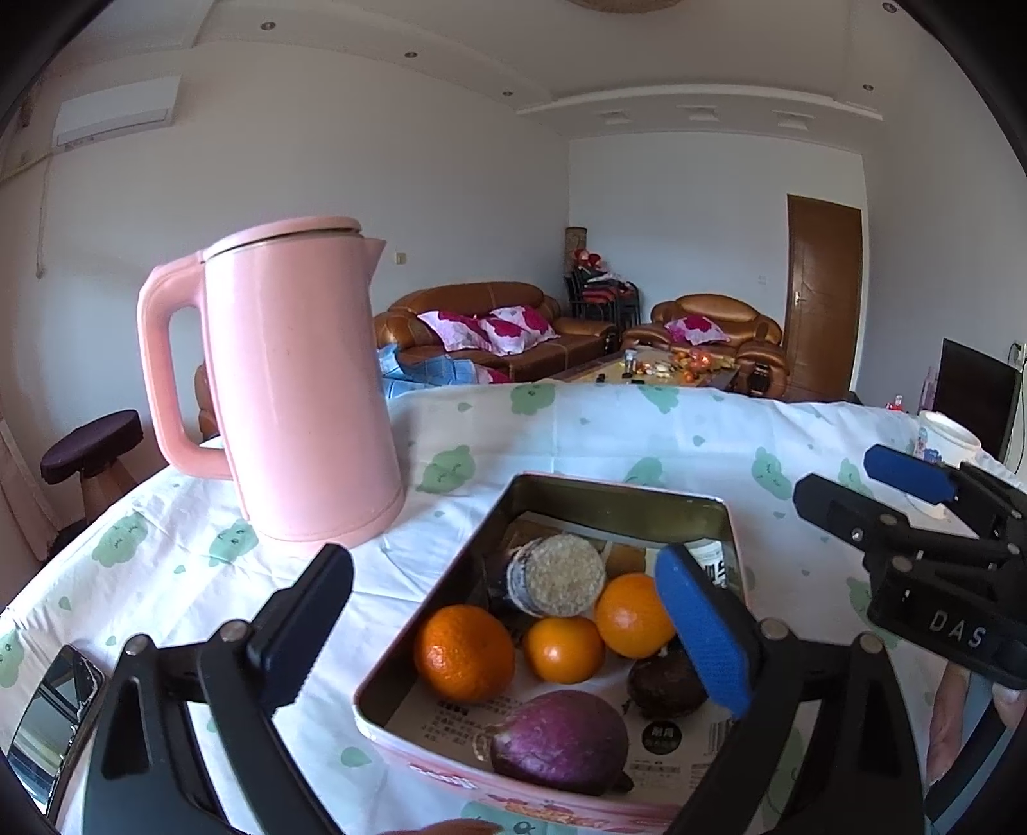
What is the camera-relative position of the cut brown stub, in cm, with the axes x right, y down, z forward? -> 2.4, 5.9, 16.2
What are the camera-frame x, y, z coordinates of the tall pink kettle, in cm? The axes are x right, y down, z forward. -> -13.4, -3.5, 22.8
